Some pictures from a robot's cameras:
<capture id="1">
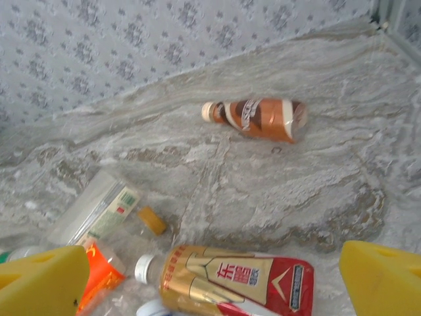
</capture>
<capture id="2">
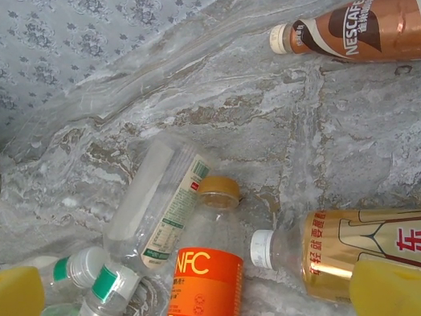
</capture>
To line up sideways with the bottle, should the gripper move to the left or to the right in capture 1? Right.
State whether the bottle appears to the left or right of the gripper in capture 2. Right.
